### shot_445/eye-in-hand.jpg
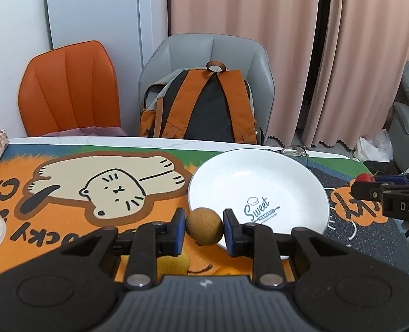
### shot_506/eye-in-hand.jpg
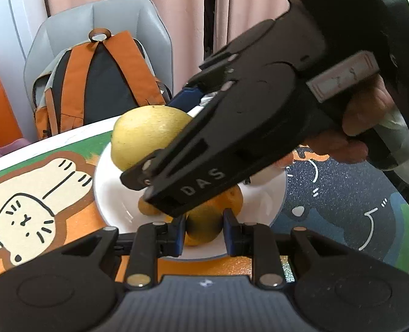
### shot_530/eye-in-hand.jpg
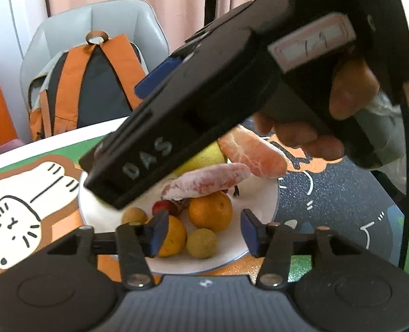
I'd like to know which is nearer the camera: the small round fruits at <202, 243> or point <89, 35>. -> The small round fruits at <202, 243>.
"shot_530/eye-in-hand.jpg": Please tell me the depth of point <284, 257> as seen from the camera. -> About 7.6 cm.
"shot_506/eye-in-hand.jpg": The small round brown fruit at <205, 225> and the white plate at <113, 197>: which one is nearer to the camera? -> The small round brown fruit.
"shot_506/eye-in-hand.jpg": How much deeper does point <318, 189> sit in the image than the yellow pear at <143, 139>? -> About 11.7 cm.
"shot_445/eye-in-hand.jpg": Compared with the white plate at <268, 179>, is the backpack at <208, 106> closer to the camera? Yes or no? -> No.
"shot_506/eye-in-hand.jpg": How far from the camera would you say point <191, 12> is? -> About 117.8 cm.
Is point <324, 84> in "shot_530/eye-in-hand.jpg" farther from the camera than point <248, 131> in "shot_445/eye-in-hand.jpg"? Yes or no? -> No.
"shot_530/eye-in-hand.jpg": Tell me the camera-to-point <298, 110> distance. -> About 10.9 cm.
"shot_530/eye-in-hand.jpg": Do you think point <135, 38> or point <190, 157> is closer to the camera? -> Point <190, 157>.
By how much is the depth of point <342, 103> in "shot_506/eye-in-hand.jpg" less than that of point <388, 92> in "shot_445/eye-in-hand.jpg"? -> 122.3 cm.
